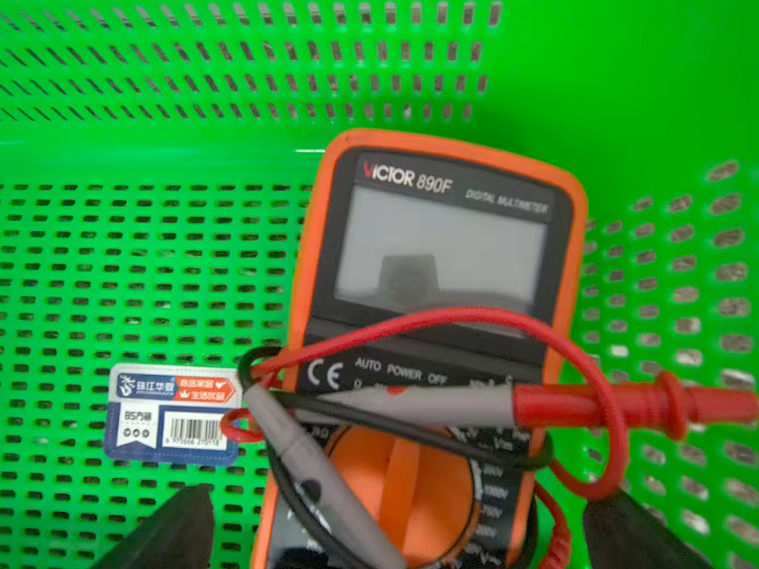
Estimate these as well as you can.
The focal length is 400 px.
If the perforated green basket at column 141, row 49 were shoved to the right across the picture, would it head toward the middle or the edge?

the middle

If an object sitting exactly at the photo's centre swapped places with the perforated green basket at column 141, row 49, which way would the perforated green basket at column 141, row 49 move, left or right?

right

